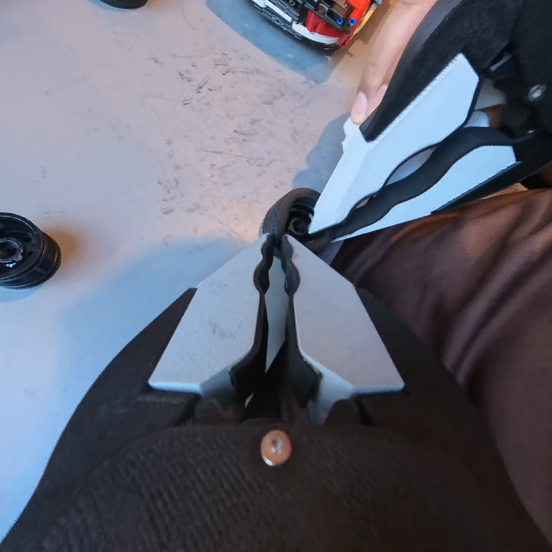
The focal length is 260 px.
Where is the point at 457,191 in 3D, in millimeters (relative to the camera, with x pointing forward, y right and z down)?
(132, 94, -44)

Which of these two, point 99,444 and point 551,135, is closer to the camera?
point 99,444

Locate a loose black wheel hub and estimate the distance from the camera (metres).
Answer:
(9, 251), 0.122 metres

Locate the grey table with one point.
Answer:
[128, 127]

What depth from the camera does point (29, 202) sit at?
5.44 inches

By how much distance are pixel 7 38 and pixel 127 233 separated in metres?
0.145

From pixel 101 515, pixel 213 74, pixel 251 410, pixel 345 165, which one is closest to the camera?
pixel 101 515

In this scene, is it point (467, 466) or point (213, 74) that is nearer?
point (467, 466)

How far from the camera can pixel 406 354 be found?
0.073m

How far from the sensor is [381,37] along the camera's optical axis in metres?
0.115

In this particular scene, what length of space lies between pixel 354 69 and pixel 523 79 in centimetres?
19.5

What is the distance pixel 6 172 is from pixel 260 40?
0.693 feet

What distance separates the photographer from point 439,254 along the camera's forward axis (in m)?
0.161

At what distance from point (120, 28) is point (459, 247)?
0.897 ft

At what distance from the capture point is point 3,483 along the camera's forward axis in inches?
4.39

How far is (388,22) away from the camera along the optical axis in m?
0.112

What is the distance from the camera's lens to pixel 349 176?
127 millimetres

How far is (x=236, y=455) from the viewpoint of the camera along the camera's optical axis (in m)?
0.050

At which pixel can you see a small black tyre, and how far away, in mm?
(282, 208), 151 mm

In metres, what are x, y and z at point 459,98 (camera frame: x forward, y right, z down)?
(0.099, 0.072, -0.070)
